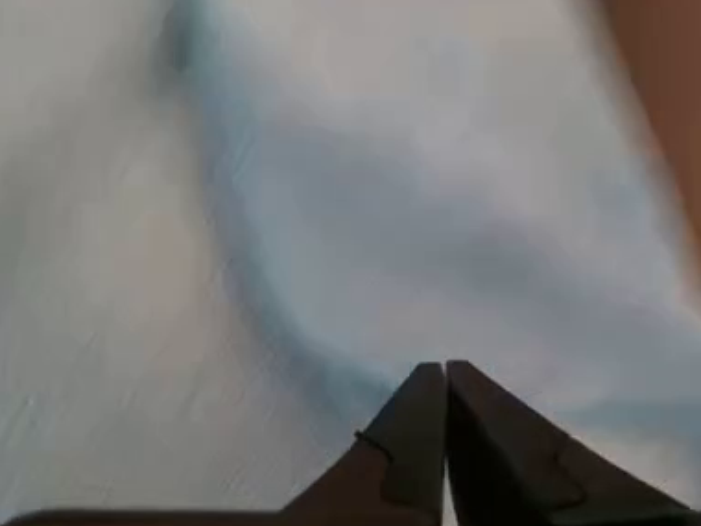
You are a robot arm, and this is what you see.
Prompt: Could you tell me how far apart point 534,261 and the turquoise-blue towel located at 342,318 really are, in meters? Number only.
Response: 0.057

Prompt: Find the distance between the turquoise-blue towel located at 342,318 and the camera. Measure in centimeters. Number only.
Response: 13.7

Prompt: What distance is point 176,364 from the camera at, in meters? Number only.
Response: 0.120

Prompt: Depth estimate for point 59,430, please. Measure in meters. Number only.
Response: 0.111

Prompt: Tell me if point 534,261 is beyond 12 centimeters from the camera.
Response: Yes

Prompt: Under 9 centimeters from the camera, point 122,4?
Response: No

